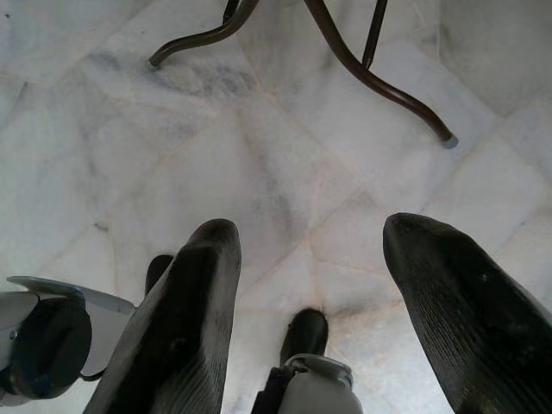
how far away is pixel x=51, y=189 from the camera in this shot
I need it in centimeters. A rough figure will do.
Around 72 cm.
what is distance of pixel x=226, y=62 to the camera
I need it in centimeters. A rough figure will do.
About 74 cm.
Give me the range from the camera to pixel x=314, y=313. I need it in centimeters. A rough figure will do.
I'd estimate 63 cm.
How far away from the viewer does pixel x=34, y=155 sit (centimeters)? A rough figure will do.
Around 74 cm.
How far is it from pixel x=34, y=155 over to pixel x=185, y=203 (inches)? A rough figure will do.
Best guess: 14 in.
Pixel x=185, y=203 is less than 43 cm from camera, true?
No
